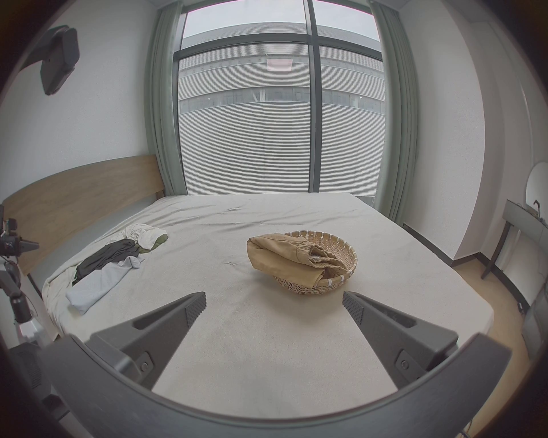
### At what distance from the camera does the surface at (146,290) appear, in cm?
36.3 centimeters

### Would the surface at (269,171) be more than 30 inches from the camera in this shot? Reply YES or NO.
YES

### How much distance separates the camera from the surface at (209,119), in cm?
125.2 centimeters

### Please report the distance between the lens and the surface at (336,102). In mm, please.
1107 millimeters

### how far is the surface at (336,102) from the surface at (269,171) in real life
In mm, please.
946 millimeters

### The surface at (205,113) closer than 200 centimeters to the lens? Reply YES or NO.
YES

